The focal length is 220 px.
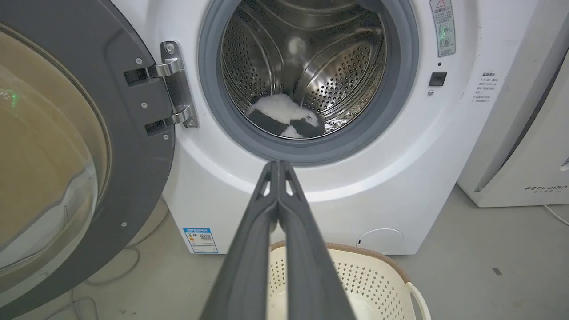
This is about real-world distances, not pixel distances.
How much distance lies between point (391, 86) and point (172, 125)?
1.192 ft

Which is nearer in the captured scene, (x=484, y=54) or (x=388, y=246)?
(x=484, y=54)

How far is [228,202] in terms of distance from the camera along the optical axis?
0.48 metres

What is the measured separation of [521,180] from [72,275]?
1088mm

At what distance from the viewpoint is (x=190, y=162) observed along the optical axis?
0.42 metres

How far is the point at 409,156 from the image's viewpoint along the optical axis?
404 mm

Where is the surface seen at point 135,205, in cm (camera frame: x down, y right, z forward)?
(8.1, -23.2, 34.2)

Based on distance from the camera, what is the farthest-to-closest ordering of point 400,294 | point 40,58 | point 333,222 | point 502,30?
point 333,222
point 400,294
point 502,30
point 40,58

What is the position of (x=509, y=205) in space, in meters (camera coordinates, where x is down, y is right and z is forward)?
(0.171, 0.764, 0.693)

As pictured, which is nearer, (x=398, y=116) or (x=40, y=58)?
(x=40, y=58)

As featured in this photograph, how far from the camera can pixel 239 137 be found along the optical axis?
408 mm

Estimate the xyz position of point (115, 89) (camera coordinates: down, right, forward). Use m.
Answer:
(-0.083, -0.210, 0.268)

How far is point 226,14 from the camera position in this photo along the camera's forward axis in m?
0.30

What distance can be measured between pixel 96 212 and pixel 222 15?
1.083 feet

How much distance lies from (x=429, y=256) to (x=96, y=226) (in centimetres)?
75.5

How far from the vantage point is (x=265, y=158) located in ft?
1.41

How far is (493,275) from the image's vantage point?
1.745ft

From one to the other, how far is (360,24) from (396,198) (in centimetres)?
50.8

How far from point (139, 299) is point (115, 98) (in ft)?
1.71

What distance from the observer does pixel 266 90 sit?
648 millimetres

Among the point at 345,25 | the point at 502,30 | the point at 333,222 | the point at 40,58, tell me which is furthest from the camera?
the point at 345,25

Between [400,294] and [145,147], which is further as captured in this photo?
[400,294]

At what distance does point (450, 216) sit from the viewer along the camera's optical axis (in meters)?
0.70
